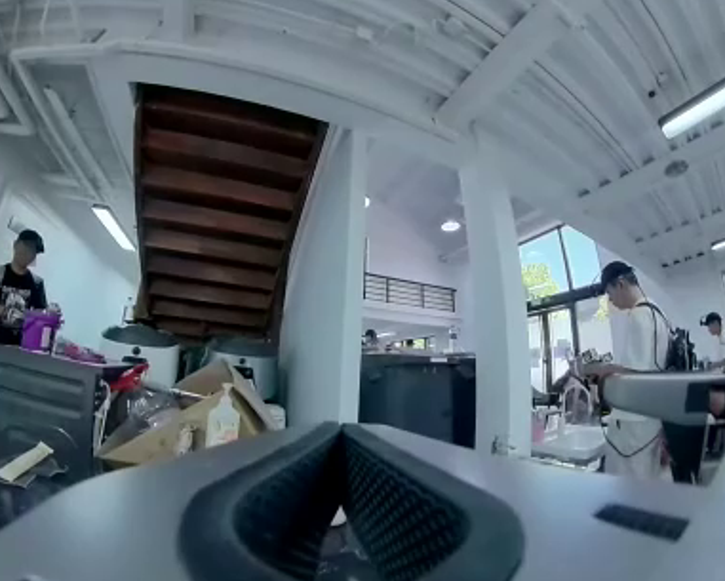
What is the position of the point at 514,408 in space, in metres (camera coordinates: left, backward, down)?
(-0.798, -1.357, 0.611)

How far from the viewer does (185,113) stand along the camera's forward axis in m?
1.426

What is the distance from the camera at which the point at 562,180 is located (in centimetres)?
229.8

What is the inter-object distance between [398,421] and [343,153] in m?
1.611

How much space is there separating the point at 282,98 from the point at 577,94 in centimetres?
189.3

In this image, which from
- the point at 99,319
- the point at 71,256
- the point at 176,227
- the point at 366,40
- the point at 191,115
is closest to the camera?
the point at 366,40

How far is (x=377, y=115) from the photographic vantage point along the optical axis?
1.523m

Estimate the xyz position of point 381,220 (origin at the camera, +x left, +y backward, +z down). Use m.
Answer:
(-0.532, -7.725, -1.932)

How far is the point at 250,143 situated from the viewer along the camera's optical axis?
69.08 inches

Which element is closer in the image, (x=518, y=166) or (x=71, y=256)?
(x=518, y=166)

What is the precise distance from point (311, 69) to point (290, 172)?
2.371 ft

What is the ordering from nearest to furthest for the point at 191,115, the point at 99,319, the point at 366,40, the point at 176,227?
the point at 366,40 < the point at 191,115 < the point at 176,227 < the point at 99,319

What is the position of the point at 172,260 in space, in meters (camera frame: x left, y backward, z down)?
(1.655, -2.186, -0.268)

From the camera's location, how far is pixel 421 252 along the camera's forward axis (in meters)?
8.111

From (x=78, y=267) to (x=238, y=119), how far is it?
2862 mm

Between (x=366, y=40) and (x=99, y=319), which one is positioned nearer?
(x=366, y=40)

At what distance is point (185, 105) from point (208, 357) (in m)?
1.661

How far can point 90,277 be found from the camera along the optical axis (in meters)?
2.733

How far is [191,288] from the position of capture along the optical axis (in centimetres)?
241.2

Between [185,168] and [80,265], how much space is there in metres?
2.312

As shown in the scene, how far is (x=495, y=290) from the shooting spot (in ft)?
5.150

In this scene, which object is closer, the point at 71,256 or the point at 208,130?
the point at 208,130

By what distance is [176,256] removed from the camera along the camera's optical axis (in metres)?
2.203
